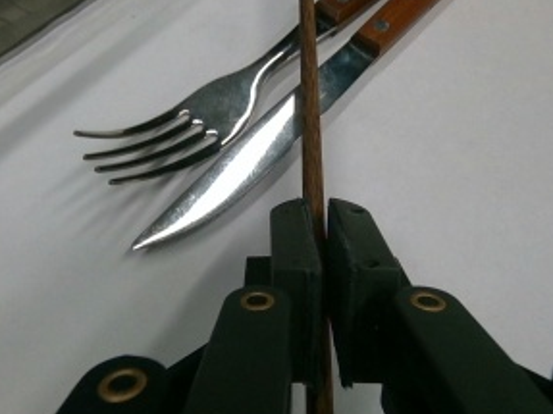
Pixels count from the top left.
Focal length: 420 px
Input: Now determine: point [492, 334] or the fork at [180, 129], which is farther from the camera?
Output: the fork at [180, 129]
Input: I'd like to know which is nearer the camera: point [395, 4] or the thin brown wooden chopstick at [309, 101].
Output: the thin brown wooden chopstick at [309, 101]
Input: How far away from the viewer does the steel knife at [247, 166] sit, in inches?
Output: 5.2 inches
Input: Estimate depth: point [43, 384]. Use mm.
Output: 101 millimeters
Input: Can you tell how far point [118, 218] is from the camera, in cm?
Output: 12.1 centimeters
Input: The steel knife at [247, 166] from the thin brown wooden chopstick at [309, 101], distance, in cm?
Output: 2.9 centimeters
